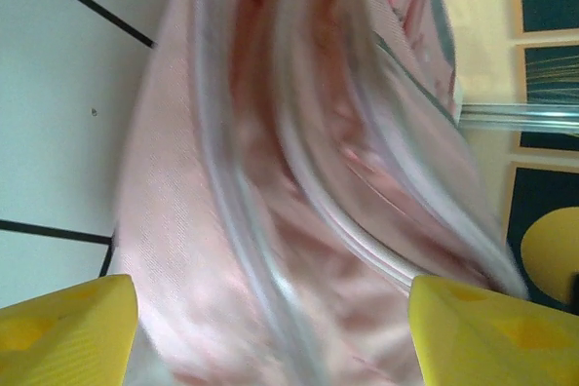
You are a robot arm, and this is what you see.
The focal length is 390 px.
depth of the bag near (298, 178) -> 14.6 centimetres.
How far must the fingertips go to be at the long zip near (213, 34)? -> 9.4 centimetres.
Tell me the sideways distance I'd have to cover to line up with the bag near (298, 178). -> 1.1 centimetres right.
